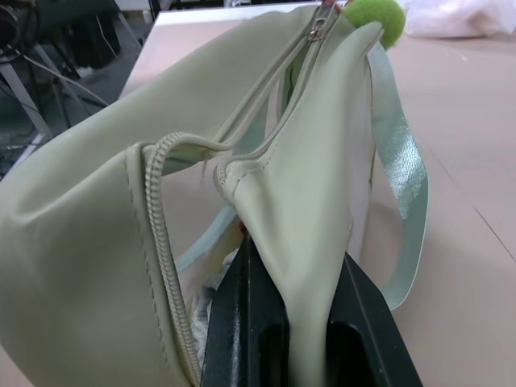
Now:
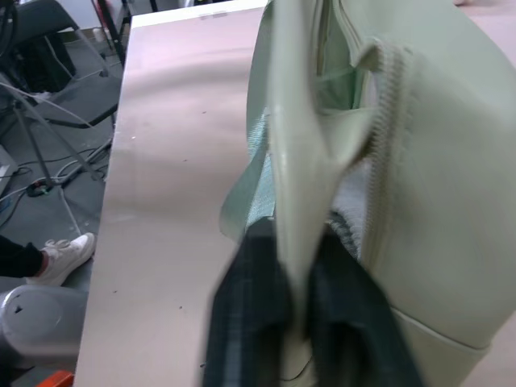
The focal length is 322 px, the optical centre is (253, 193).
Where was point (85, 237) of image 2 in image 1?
hidden
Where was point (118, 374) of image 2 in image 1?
hidden
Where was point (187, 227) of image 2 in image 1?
hidden
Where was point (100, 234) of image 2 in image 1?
hidden
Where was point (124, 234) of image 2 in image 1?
hidden
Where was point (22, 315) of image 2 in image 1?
out of view
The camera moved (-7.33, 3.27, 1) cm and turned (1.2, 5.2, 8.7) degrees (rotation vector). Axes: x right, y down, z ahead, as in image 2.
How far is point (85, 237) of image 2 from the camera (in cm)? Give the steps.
Match in image 1: hidden, so can't triangulate
Depth ≈ 110.9 cm
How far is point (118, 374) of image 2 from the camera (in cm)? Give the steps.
Match in image 1: hidden, so can't triangulate
Depth ≈ 18.3 cm
